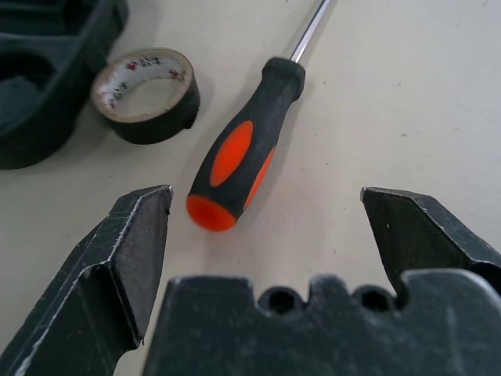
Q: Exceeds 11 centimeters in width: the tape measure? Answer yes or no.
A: No
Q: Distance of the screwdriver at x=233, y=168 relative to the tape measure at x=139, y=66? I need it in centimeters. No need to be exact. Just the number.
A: 9
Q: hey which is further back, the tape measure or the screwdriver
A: tape measure
